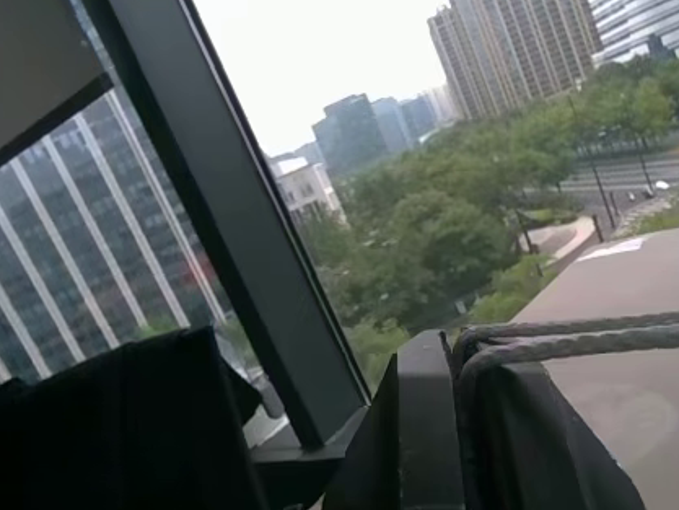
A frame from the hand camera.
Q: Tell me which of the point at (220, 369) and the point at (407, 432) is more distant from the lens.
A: The point at (220, 369).
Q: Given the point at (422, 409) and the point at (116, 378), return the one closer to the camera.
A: The point at (422, 409).
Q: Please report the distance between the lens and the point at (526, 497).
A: Around 6.2 centimeters.
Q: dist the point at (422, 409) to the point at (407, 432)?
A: Around 0.4 centimeters.
